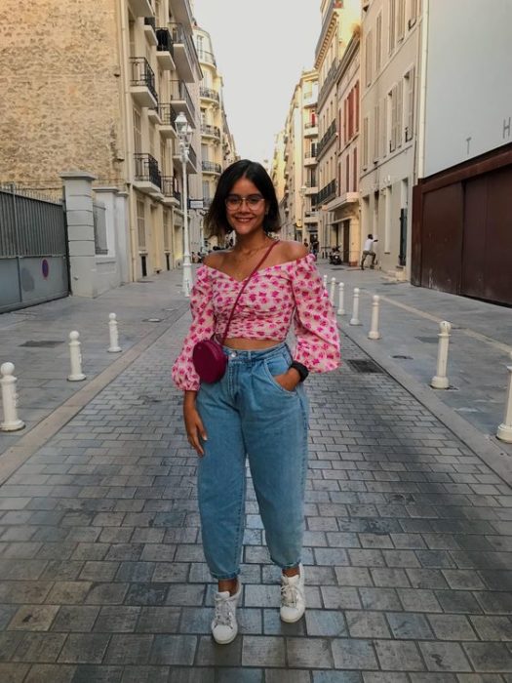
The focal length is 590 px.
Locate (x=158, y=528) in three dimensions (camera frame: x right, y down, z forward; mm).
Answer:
(-596, 1140, 3578)

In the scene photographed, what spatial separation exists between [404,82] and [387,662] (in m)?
24.1

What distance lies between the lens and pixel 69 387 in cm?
714

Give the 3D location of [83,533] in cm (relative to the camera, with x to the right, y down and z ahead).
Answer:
(-104, 115, 352)

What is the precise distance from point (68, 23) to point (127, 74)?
279cm

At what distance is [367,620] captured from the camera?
8.84 ft

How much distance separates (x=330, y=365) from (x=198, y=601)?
53.6 inches

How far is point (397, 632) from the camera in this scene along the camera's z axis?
2.61 metres

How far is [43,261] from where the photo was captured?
1627cm

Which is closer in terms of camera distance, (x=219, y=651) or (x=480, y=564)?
(x=219, y=651)

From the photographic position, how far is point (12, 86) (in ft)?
77.7

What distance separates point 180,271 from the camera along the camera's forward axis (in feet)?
120

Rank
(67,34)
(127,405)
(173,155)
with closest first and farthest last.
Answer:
(127,405) → (67,34) → (173,155)

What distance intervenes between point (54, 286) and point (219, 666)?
52.9ft

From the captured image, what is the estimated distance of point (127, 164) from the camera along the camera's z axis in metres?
24.6

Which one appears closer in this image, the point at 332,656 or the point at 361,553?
the point at 332,656

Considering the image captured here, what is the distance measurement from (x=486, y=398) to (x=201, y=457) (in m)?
4.93

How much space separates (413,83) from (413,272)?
23.7ft

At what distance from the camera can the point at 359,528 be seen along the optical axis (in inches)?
141

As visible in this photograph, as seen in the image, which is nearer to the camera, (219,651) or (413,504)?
(219,651)

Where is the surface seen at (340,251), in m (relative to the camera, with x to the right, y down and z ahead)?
(5.99, -6.37, 41.34)

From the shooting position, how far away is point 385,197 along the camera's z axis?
27.1 metres

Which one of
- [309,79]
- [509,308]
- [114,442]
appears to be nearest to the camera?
[114,442]
